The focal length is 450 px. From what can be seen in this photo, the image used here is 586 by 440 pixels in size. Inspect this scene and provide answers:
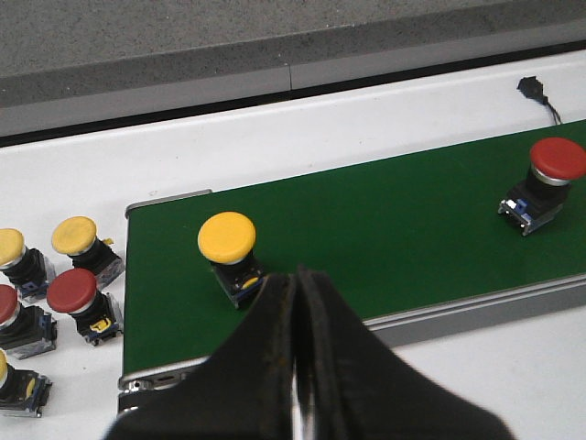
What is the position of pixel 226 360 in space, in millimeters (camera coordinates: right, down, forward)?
(-11, 27, 75)

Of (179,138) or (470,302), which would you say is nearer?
(470,302)

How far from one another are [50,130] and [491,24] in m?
0.550

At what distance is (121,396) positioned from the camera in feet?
1.009

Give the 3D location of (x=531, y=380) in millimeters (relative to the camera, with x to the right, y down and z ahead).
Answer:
(190, 145, 362)

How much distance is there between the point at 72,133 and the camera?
569mm

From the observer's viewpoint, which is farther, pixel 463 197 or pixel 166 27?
pixel 166 27

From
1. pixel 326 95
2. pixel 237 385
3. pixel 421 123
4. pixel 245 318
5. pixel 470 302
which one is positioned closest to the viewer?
pixel 237 385

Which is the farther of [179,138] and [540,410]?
[179,138]

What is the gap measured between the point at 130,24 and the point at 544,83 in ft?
1.666

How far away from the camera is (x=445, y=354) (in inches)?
14.93

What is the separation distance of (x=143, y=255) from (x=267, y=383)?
33.0 cm

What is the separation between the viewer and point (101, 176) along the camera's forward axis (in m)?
0.521

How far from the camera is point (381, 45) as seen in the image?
0.532 metres

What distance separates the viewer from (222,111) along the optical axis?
22.79 inches

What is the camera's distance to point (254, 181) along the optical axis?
0.502 m

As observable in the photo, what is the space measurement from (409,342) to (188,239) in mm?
207

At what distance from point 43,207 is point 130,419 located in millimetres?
510

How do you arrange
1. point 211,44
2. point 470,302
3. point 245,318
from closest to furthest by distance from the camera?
point 245,318, point 470,302, point 211,44

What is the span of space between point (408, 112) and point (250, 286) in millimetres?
329

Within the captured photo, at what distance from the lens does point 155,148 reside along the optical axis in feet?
1.774

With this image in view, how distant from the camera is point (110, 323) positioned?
0.378 meters

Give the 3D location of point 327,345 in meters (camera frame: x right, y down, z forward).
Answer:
(0.006, 0.026, 0.080)
